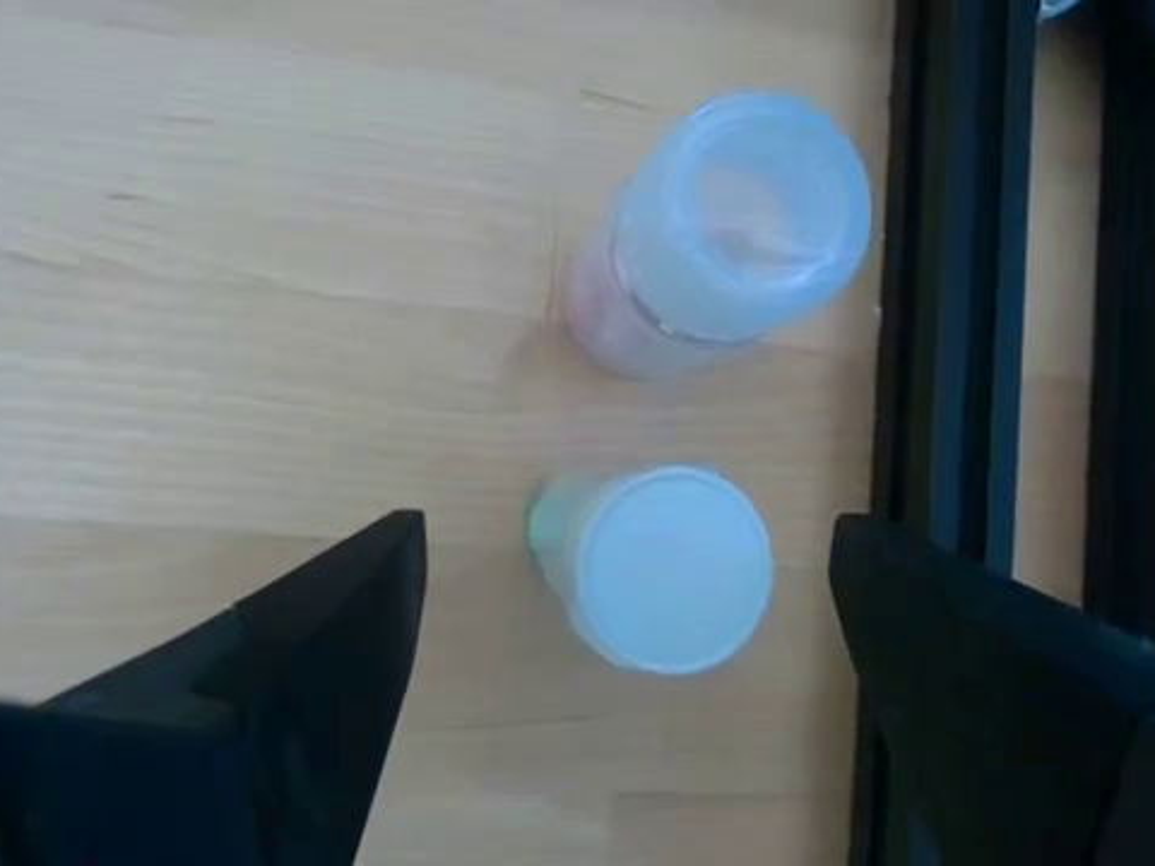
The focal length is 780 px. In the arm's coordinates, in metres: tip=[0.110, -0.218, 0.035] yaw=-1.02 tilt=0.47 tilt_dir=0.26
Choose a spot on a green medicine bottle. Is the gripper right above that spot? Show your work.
Green medicine bottle: pixel (648, 566)
Going straight down, the gripper lands at: (636, 560)
Offset right in the picture ≈ -0.002 m
Offset up in the picture ≈ 0.001 m
Picture right, in the arm's axes = (cos(yaw), sin(yaw)) = (cos(-1.02), sin(-1.02)) = (0.523, -0.852)
Picture up, in the arm's axes = (-sin(yaw), cos(yaw)) = (0.852, 0.523)
Move = offset right × picture right + offset up × picture up = -0.002 × (0.523, -0.852) + 0.001 × (0.852, 0.523) = (0.000, 0.002) m
Goal = tip + move = (0.110, -0.218) + (0.000, 0.002) = (0.110, -0.216) m
Length of the move = √(0.000² + 0.002²) = 0.002 m
Lined up (within 0.02 m)? 0.002 < 0.02, so yes
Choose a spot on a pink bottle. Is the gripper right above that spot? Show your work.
Pink bottle: pixel (718, 229)
Going straight down, the gripper lands at: (636, 560)
Offset right in the picture ≈ 0.007 m
Offset up in the picture ≈ 0.044 m
Picture right, in the arm's axes = (cos(yaw), sin(yaw)) = (cos(-1.02), sin(-1.02)) = (0.523, -0.852)
Picture up, in the arm's axes = (-sin(yaw), cos(yaw)) = (0.852, 0.523)
Move = offset right × picture right + offset up × picture up = 0.007 × (0.523, -0.852) + 0.044 × (0.852, 0.523) = (0.041, 0.017) m
Goal = tip + move = (0.110, -0.218) + (0.041, 0.017) = (0.151, -0.201) m
Length of the move = √(0.041² + 0.017²) = 0.044 m
Lined up (within 0.02 m)? 0.044 ≥ 0.02, so no
